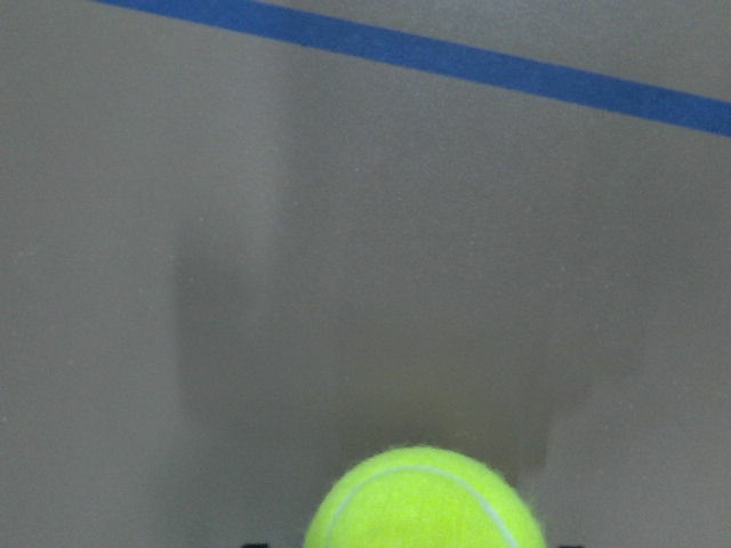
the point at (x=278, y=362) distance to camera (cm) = 18
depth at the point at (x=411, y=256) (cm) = 17
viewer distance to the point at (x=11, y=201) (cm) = 17
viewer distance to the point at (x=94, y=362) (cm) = 18
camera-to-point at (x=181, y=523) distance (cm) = 19
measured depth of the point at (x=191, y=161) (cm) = 17
